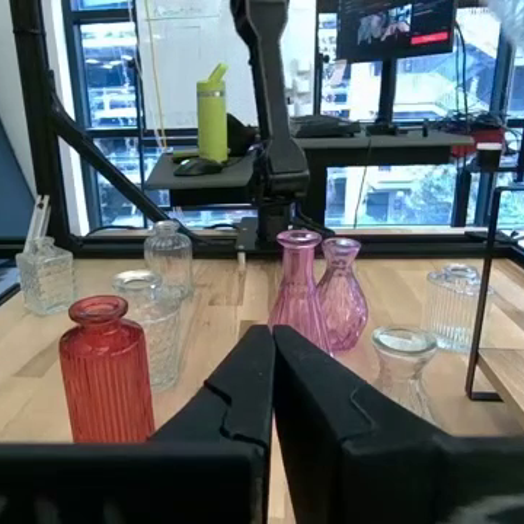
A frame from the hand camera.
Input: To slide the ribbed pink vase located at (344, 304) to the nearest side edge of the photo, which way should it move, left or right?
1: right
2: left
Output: 1
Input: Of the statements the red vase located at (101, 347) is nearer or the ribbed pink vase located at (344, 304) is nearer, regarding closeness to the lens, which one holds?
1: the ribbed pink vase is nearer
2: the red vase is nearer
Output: 2
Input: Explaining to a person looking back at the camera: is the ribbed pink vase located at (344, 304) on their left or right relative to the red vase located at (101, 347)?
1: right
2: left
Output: 2
